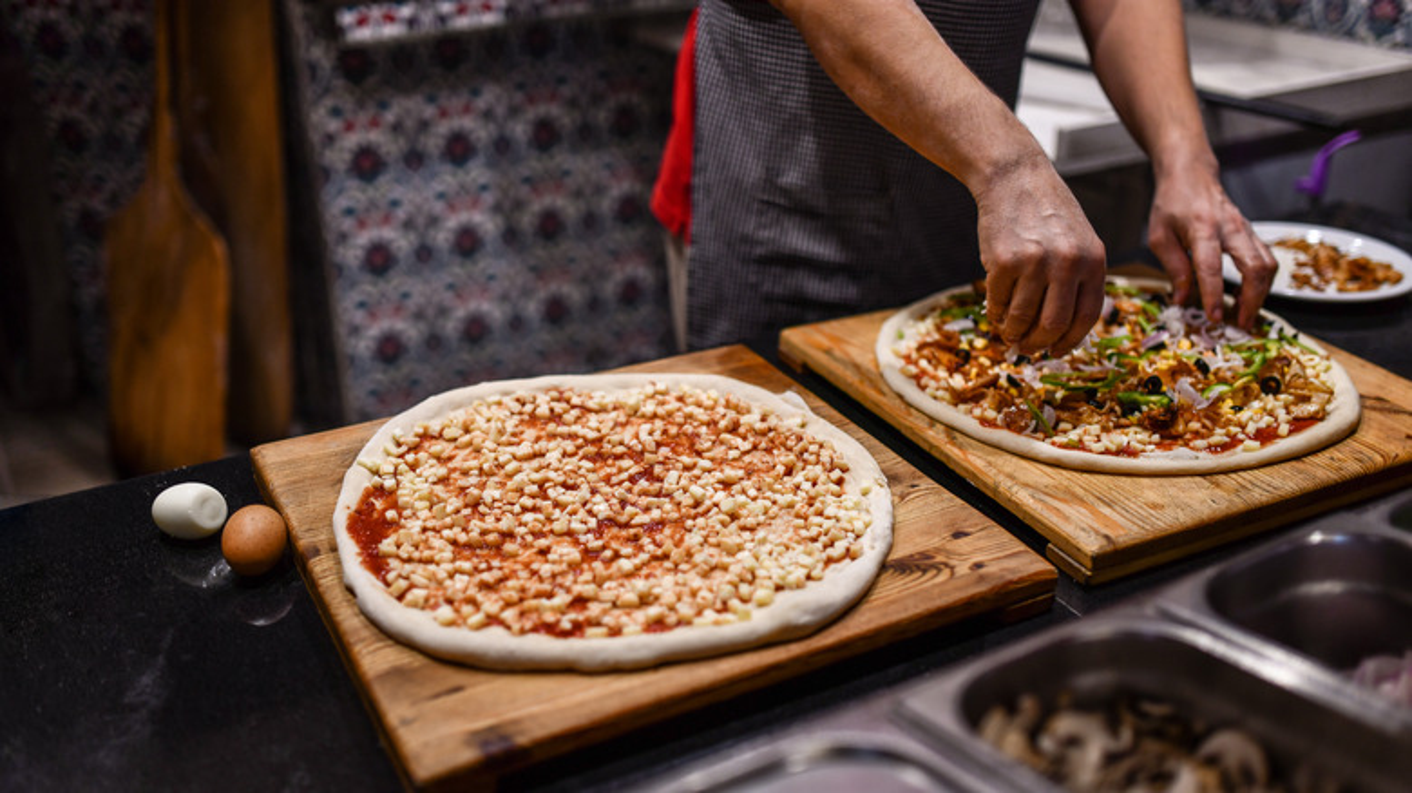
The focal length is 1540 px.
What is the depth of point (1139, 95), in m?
1.349
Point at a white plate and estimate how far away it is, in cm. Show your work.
Location: (1338, 243)
Endpoints: (1228, 256), (1411, 270)
Span in the image = √((1411 − 1228)² + (270 − 256)²) = 184 px
True span ≈ 17.5 cm
Distance = focal length × true span / span in the image = 1540 × 17.5 / 184 = 146.5 cm
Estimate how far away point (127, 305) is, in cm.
186.2
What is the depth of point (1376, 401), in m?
1.172
